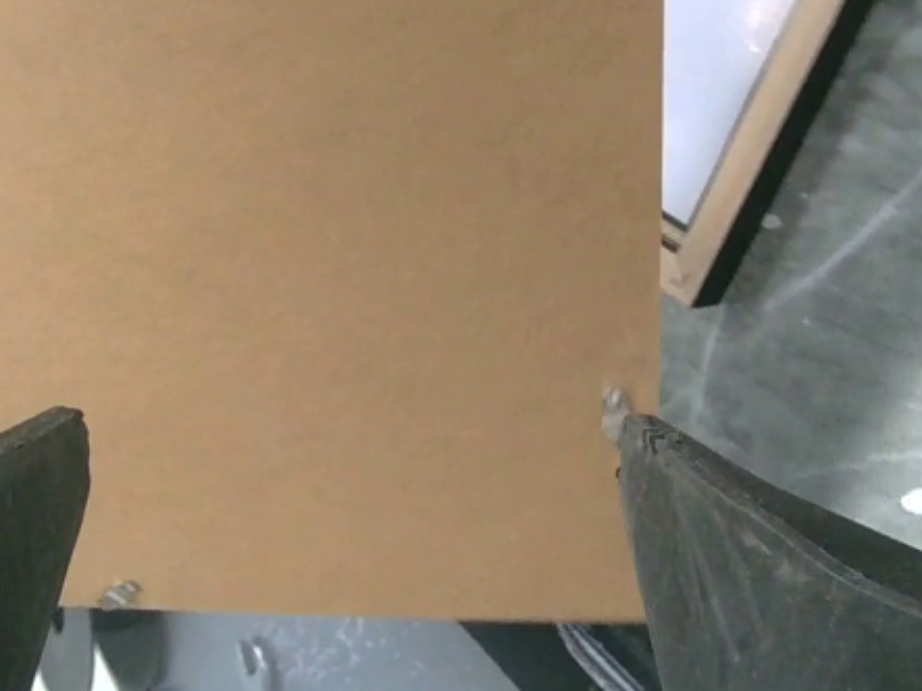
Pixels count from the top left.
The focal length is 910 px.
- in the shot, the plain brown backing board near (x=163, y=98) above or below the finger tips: Above
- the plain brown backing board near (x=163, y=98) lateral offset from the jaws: Left: 0.050 m
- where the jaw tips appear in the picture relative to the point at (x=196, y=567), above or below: Above
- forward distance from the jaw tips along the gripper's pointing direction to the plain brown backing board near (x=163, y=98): 0.104 m
